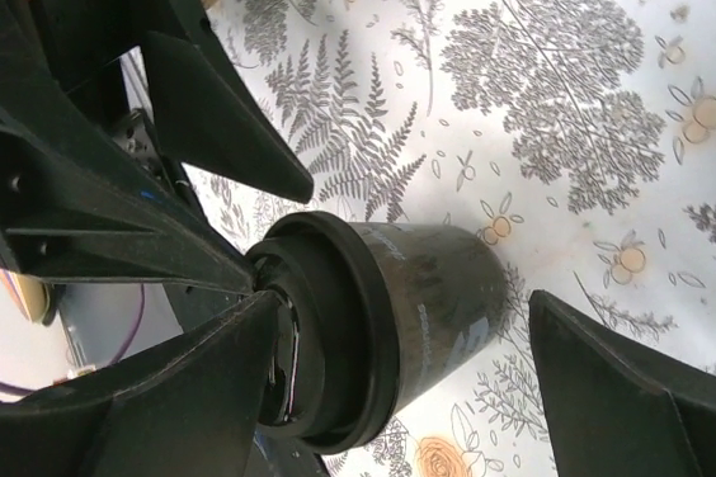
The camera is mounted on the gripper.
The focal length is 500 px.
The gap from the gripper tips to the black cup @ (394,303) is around 2.1 cm.
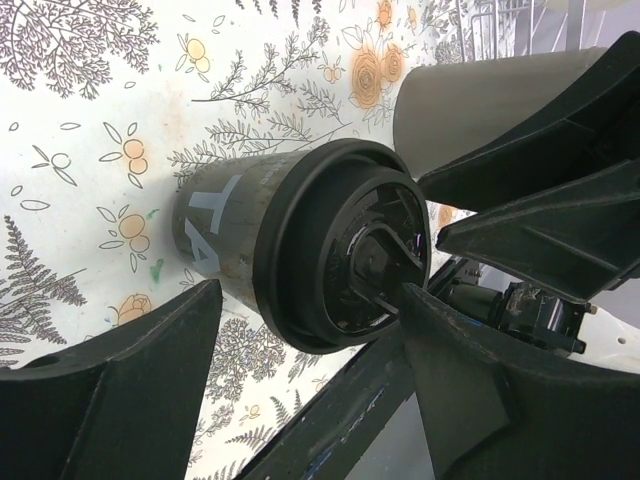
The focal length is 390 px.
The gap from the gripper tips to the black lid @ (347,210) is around 3.5 cm.
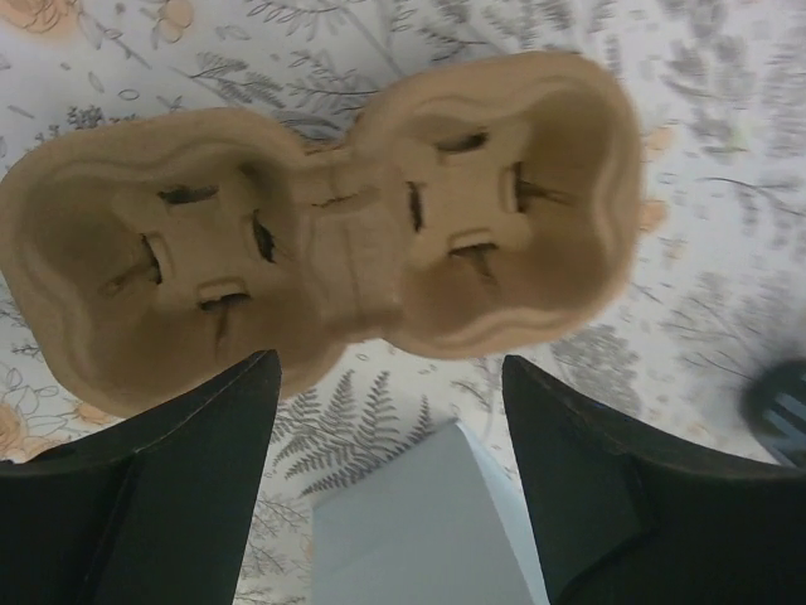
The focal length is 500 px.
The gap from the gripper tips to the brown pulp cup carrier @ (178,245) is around 10.6 cm.
